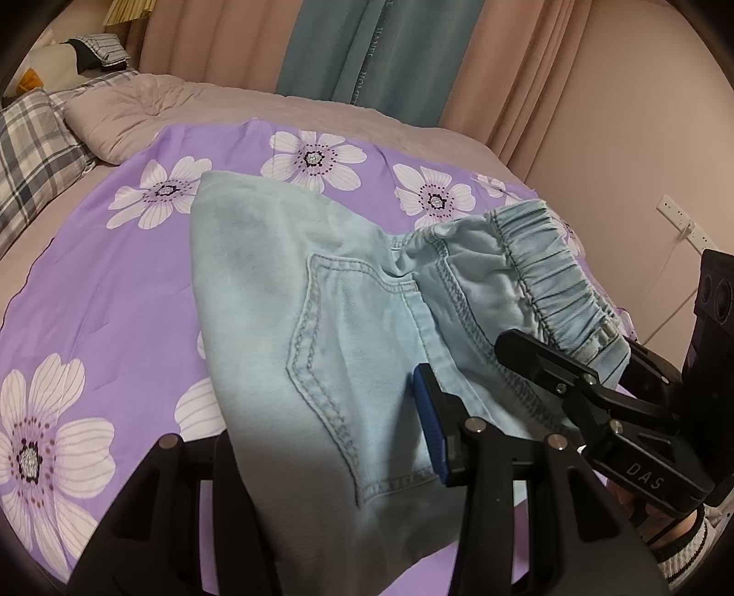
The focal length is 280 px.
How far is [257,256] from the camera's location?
9.7cm

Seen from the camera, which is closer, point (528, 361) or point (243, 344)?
point (243, 344)

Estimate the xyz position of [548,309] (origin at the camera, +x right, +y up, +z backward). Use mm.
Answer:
(85, -5, -113)

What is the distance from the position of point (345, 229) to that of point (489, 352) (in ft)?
0.308

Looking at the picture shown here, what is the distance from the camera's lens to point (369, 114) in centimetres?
100.7

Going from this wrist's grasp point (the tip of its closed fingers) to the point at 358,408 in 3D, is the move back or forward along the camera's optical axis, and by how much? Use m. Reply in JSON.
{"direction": "back", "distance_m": 0.037}

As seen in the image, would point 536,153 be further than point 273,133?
Yes

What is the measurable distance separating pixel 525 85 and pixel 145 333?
179.5 centimetres

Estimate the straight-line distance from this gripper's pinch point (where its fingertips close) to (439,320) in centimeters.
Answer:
4.7

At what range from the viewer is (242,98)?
2.632ft

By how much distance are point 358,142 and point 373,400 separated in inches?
25.95

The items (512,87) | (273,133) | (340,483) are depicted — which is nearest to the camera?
(340,483)

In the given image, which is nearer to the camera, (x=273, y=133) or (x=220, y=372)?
(x=220, y=372)

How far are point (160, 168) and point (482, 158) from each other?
1190 millimetres

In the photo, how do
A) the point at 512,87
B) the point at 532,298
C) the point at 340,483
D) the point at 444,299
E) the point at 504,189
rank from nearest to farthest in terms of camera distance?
the point at 340,483 → the point at 532,298 → the point at 444,299 → the point at 504,189 → the point at 512,87

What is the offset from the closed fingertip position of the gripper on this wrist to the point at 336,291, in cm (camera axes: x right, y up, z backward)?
(-1.3, 3.8, 1.9)

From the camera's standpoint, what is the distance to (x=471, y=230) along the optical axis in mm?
142

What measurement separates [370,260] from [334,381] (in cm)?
6.9

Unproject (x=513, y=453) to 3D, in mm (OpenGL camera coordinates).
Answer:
(43, -46, -66)

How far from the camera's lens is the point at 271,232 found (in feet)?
0.341

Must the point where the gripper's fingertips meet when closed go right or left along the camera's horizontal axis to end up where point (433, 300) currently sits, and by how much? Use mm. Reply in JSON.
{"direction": "right", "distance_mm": 35}

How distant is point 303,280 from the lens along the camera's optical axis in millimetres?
98

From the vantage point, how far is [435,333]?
14.4 cm

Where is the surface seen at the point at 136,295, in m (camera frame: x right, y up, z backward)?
(-0.272, 0.004, -0.245)

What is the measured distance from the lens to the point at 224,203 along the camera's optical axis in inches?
4.32

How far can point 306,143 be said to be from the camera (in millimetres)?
551
